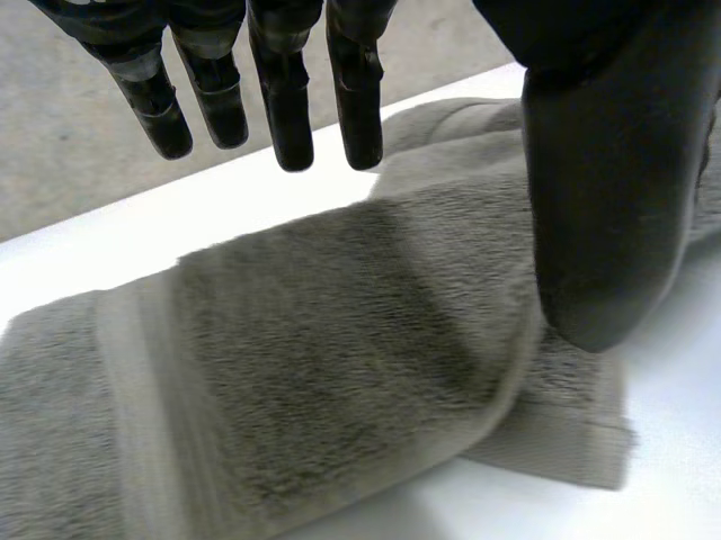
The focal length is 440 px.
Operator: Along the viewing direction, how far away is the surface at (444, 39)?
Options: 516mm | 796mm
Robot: 796mm
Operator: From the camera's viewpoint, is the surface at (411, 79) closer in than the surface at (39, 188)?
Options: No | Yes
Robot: No
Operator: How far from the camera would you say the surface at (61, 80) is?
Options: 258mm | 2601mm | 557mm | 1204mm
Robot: 557mm
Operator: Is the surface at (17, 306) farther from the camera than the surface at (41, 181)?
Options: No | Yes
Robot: No
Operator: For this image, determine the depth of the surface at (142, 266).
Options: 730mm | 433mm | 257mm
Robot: 433mm
